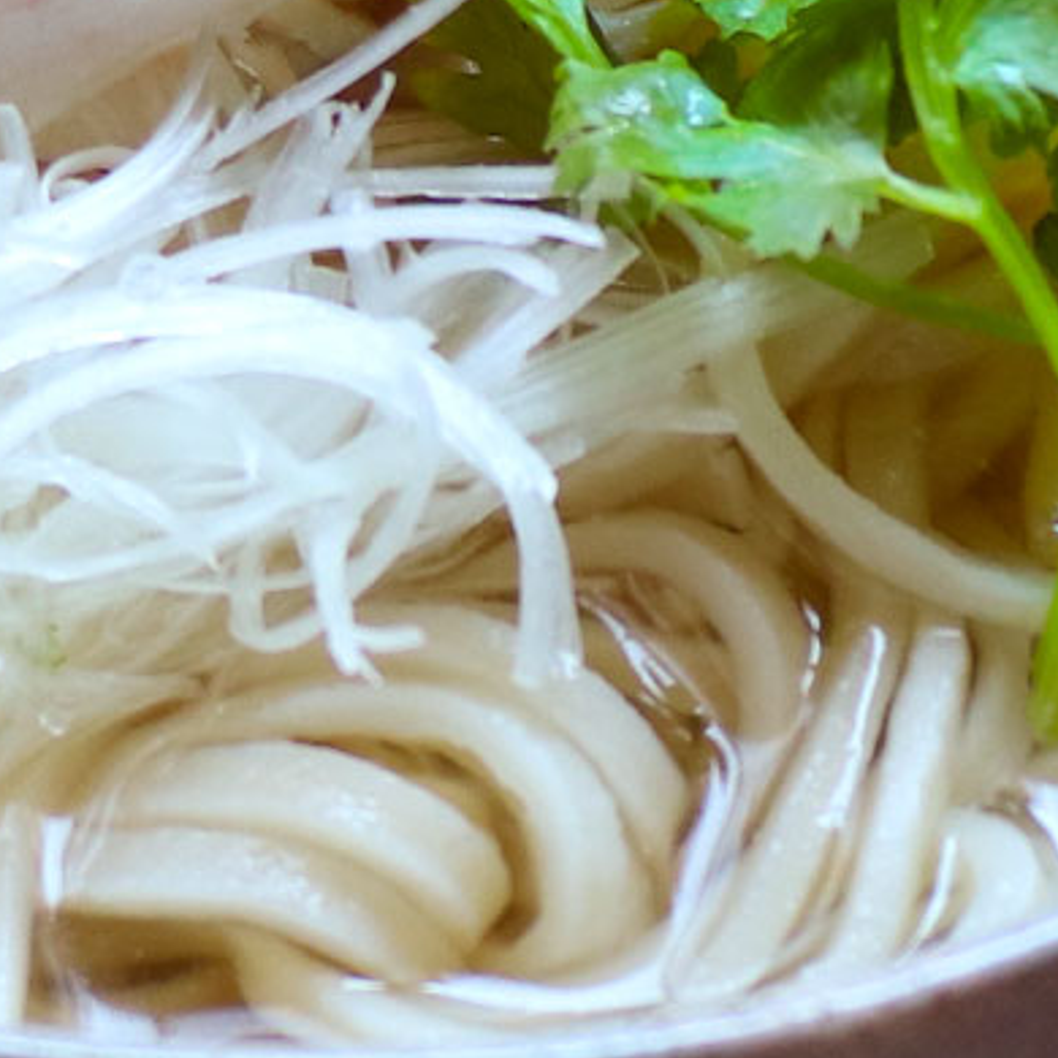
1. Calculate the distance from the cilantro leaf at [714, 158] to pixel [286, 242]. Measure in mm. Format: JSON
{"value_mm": 28}
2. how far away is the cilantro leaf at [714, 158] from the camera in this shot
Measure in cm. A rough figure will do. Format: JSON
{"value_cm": 29}
